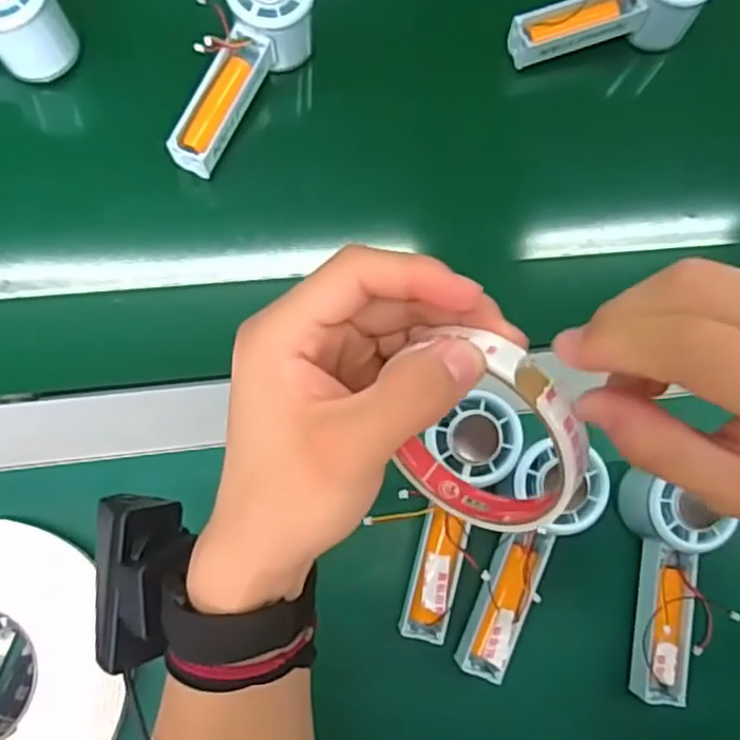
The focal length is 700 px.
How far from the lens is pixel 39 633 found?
397 millimetres

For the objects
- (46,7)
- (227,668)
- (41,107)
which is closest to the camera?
(227,668)

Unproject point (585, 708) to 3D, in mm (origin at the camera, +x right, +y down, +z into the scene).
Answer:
(149, 234, 463)

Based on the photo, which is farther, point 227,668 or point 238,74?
point 238,74

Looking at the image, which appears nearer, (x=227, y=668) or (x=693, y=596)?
(x=227, y=668)

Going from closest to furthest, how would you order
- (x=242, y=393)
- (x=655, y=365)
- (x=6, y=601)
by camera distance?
(x=655, y=365) → (x=242, y=393) → (x=6, y=601)

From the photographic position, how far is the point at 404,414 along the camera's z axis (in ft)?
0.740

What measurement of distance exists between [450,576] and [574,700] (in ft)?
0.479

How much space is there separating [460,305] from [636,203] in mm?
1129

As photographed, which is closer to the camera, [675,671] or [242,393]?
[242,393]

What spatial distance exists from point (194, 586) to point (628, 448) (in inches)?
6.63

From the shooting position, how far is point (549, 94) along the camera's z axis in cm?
60.9

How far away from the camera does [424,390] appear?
0.739 feet

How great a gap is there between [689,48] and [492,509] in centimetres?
98.4

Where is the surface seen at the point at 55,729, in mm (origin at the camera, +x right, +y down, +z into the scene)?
(-173, 199, 386)

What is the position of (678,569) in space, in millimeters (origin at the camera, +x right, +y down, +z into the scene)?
(194, 126, 424)

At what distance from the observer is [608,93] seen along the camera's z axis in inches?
23.90

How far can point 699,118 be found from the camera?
107.1cm

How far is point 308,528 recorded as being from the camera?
23.9 cm

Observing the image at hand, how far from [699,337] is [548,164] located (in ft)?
3.990

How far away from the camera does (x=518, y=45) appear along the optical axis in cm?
52.8

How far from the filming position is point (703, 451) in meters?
0.215

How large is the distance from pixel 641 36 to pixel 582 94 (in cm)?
7.5
